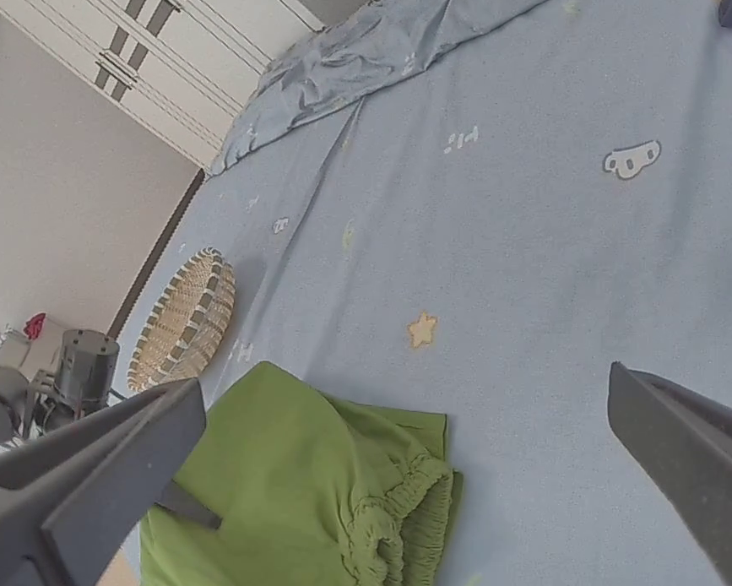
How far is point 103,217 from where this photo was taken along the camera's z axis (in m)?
3.343

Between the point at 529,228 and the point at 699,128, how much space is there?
166 mm

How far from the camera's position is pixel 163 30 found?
1553 mm

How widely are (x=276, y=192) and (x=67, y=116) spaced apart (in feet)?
11.156

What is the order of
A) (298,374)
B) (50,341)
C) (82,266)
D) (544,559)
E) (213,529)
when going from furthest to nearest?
(82,266) > (50,341) > (298,374) > (213,529) > (544,559)

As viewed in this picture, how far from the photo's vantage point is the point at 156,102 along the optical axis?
209.0 cm

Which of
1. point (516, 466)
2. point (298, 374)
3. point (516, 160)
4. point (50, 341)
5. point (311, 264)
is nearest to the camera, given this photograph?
point (516, 466)

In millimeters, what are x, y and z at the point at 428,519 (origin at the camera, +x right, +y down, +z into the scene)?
(41, 159, 300)

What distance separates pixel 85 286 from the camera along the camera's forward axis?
3.281 m

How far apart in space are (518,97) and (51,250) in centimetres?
375.6

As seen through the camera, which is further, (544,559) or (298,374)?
(298,374)

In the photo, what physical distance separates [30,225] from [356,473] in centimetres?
377.3

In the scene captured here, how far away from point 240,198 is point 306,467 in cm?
83.9

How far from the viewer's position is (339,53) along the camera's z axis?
2.711 ft

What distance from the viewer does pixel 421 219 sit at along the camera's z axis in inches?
19.29

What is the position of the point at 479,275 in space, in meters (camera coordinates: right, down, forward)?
(0.101, -0.013, 0.391)

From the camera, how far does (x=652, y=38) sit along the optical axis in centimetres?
32.9

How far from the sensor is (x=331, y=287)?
0.564m

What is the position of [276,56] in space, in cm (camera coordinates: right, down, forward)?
(-36.5, -89.5, 151.8)

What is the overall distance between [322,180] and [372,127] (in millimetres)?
127

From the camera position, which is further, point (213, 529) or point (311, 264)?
point (311, 264)

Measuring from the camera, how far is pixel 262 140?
1.118 m

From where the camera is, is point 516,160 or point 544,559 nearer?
point 544,559
